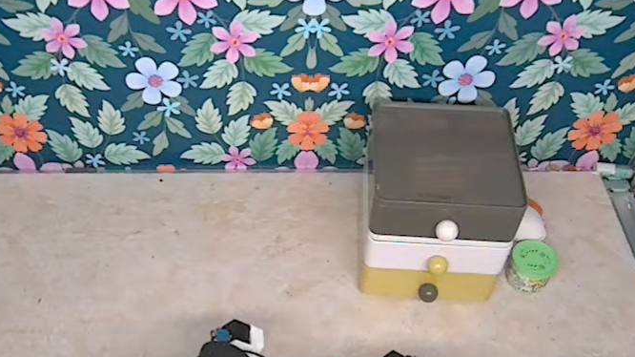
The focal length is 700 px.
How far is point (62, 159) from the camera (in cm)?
124.1
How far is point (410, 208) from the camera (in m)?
0.924
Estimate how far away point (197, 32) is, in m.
1.053
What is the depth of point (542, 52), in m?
1.083
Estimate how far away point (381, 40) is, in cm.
106.5
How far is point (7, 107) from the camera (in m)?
1.157
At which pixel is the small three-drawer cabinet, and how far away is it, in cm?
(445, 195), 91.8 cm
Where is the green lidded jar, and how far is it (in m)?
(532, 264), 1.045 m
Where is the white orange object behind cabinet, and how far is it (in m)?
(534, 224), 1.104 m
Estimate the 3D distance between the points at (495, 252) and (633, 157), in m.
0.451
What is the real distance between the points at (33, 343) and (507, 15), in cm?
84.9
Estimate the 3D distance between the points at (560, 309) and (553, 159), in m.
0.322
